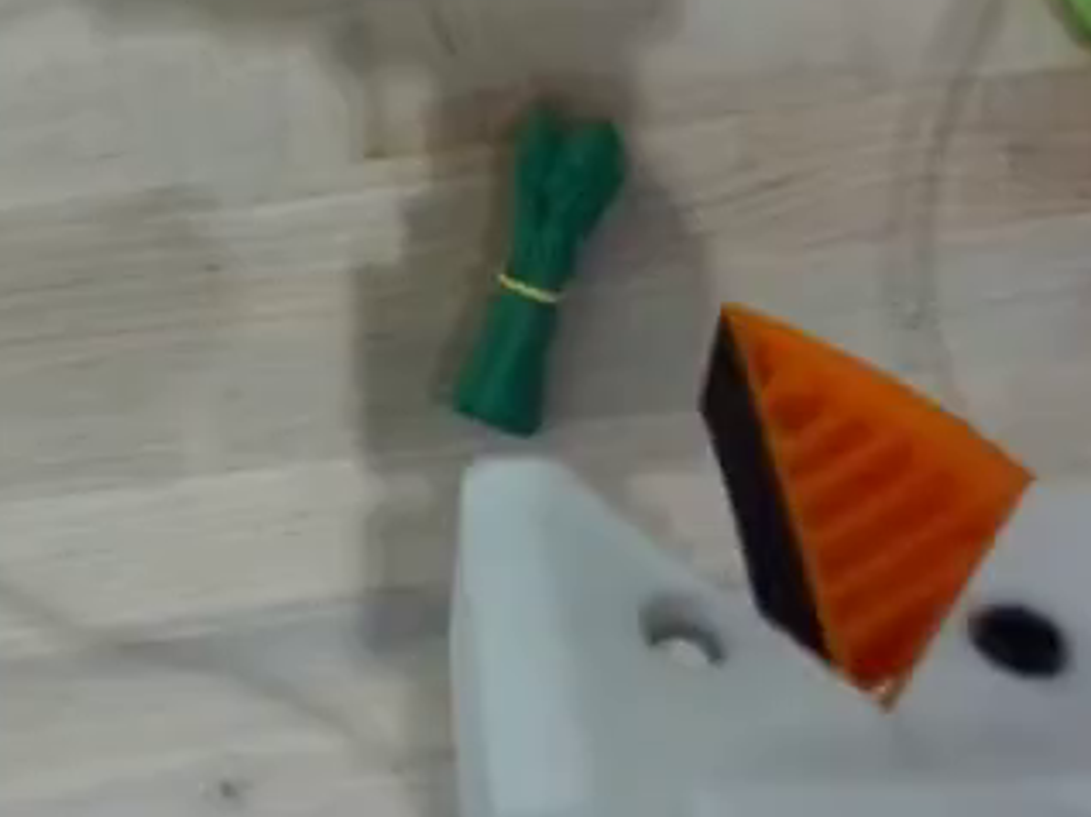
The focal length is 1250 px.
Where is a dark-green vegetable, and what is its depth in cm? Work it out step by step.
Pixel: (530, 314)
Opposite edges: (486, 423), (580, 118)
Apparent span = √((580 − 486)² + (423 − 118)²) = 319 px
Real span ≈ 9.9 cm
Depth = focal length × real span ÷ apparent span = 1250 × 9.9 ÷ 319 = 38.8 cm
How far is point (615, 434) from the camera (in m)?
0.402
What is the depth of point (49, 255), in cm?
39.1
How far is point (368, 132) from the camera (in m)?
0.392
